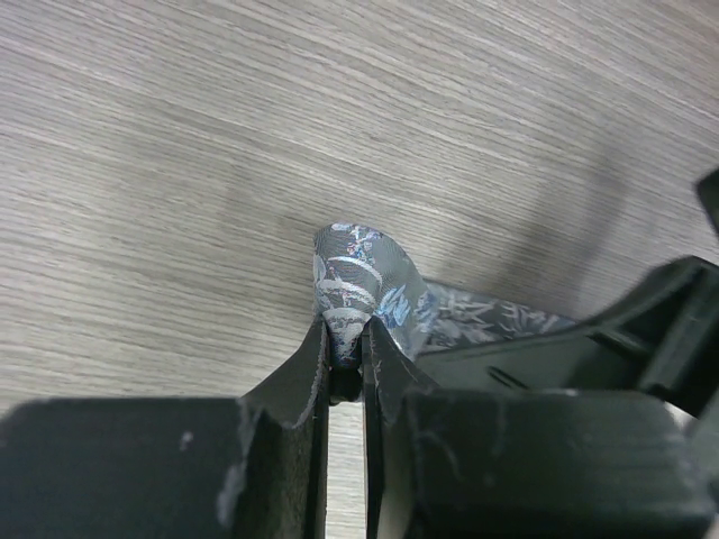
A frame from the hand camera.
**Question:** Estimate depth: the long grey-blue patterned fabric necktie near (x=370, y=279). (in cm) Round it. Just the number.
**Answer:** 14

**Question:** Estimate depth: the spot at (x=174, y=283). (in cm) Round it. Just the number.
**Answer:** 19

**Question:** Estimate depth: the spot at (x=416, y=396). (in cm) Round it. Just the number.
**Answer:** 4

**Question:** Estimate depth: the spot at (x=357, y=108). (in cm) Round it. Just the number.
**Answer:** 20

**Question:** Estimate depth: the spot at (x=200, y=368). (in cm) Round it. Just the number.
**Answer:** 19

